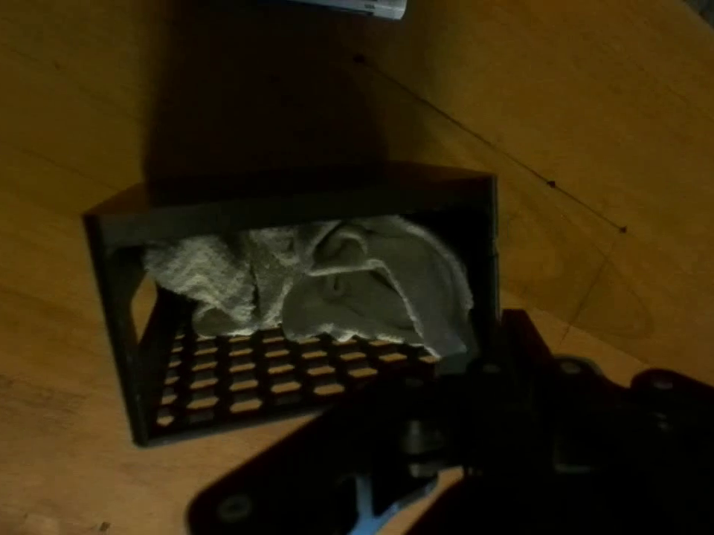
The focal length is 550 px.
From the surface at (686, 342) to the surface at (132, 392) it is 395mm.
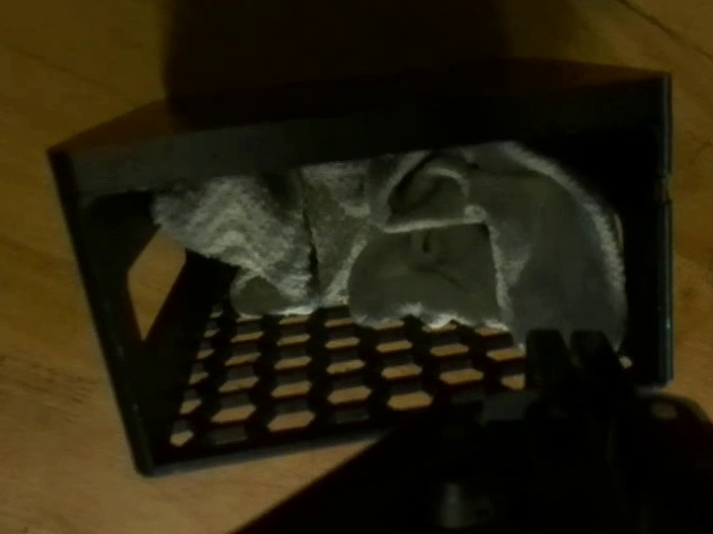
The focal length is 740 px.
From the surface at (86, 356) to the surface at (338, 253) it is 137mm.
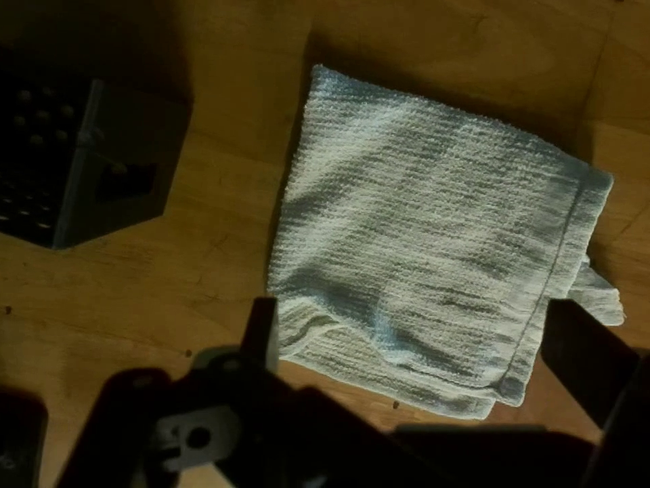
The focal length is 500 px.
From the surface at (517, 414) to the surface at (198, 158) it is 301mm.
